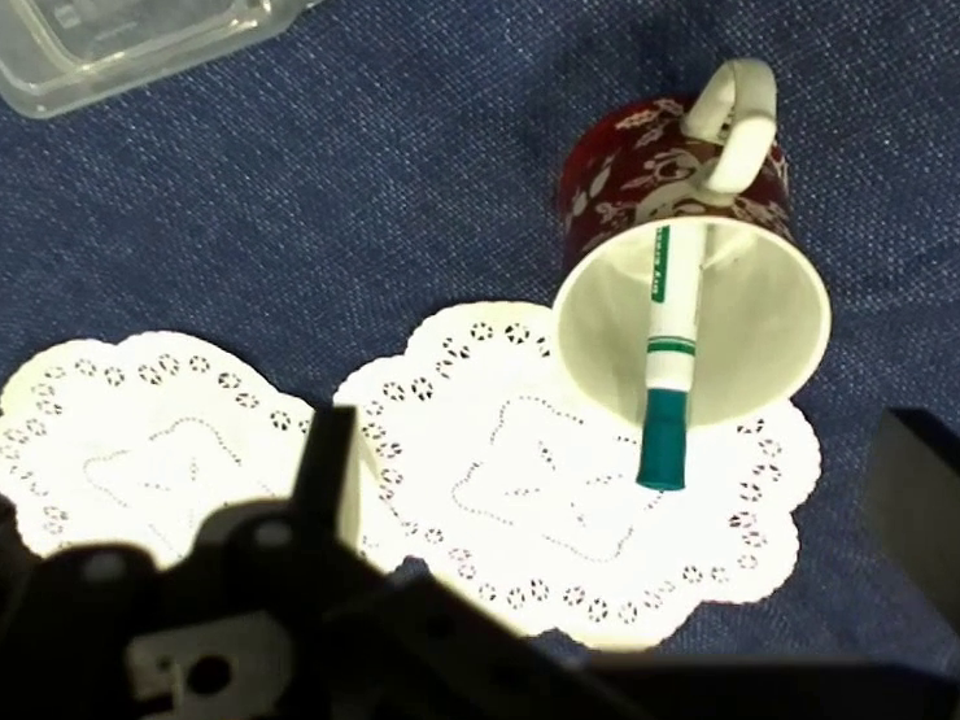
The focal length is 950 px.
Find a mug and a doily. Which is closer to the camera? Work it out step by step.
Mug: pixel (676, 168), depth ≈ 32.1 cm
Doily: pixel (584, 554), depth ≈ 51.9 cm
Compare the depths: 32.1 < 51.9
Closer to the camera: mug
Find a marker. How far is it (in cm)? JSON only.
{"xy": [676, 265], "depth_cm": 33.7}
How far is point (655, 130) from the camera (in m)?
0.345
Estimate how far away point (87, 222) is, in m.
0.430
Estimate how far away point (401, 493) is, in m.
0.512
